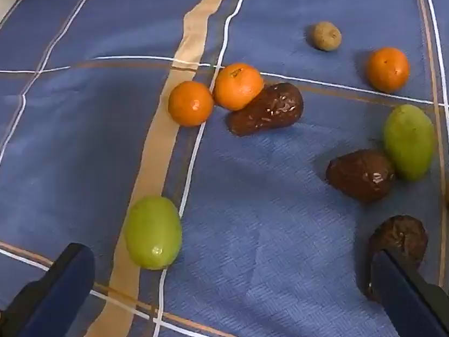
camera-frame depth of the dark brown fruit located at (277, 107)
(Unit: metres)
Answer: 0.234 metres.
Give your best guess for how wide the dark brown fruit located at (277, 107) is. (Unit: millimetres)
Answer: I'd estimate 27 millimetres.
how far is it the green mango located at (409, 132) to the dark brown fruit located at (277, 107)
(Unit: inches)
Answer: Around 3.7 inches, point to point.
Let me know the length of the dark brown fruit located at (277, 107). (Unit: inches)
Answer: Roughly 2.3 inches at its longest.
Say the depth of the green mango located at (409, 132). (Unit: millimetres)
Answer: 197 millimetres.
